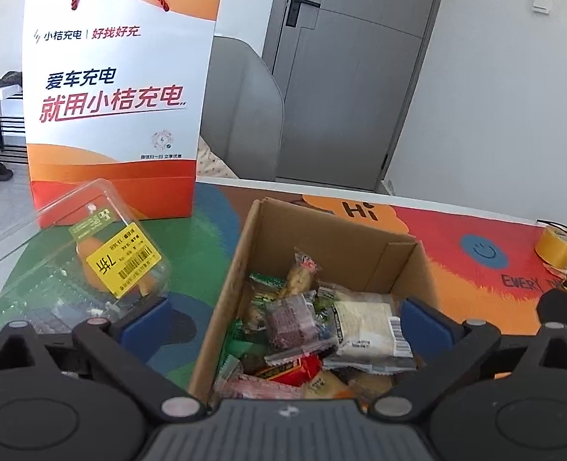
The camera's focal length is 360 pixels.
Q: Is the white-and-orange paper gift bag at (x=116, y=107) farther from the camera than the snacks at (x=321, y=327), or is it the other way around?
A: The white-and-orange paper gift bag
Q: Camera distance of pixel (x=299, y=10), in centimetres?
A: 158.2 centimeters
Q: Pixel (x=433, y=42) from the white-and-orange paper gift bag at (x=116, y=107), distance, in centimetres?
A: 188.3 centimeters
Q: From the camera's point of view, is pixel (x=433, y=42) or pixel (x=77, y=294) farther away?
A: Pixel (x=433, y=42)
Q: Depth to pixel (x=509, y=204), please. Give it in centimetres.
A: 113.6 centimeters
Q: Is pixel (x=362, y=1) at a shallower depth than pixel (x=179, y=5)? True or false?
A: False
